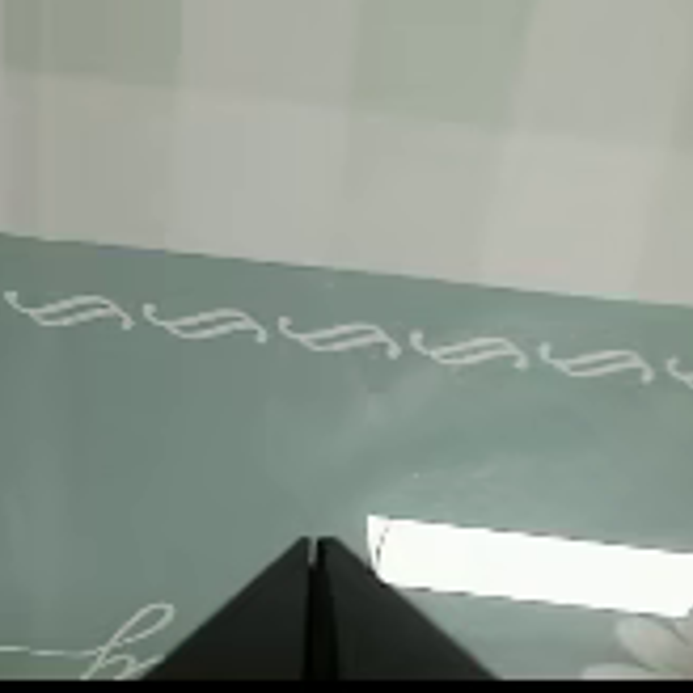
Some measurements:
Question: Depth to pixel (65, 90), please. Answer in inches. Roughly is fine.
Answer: Roughly 9 inches.

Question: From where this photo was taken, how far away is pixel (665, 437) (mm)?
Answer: It's roughly 299 millimeters from the lens.

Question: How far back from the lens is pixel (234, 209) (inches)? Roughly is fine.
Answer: The camera is 10 inches from pixel (234, 209).

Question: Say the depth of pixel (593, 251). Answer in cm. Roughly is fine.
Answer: Maybe 27 centimeters.

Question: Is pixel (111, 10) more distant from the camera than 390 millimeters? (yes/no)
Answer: no

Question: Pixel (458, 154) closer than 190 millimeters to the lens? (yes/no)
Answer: no

